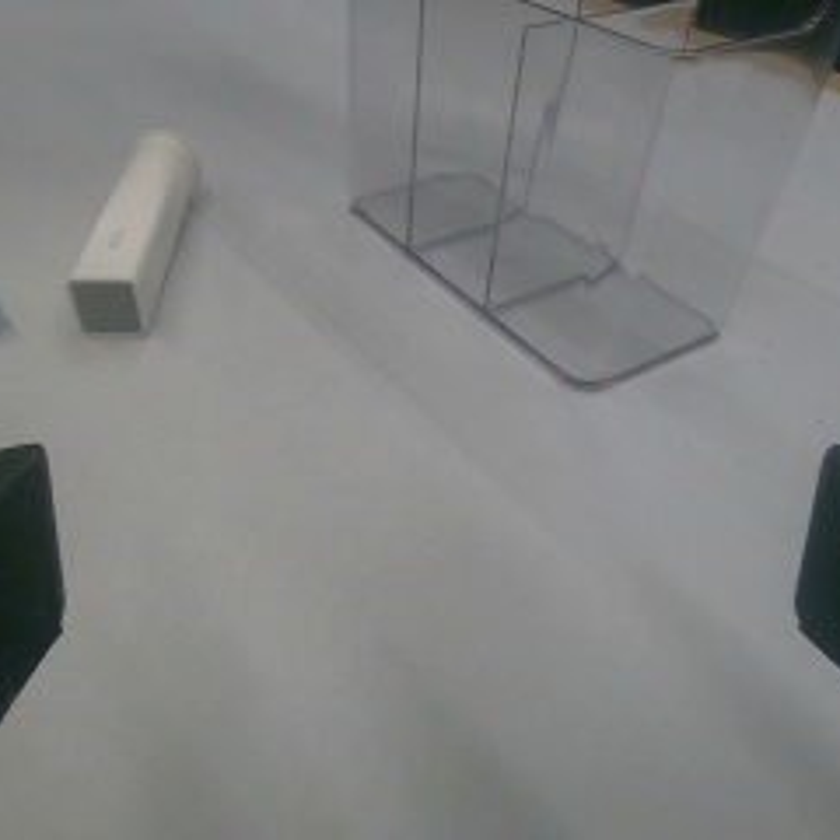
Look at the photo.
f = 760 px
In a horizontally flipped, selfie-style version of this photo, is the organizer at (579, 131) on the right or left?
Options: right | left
left
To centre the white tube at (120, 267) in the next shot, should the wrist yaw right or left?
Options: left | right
left
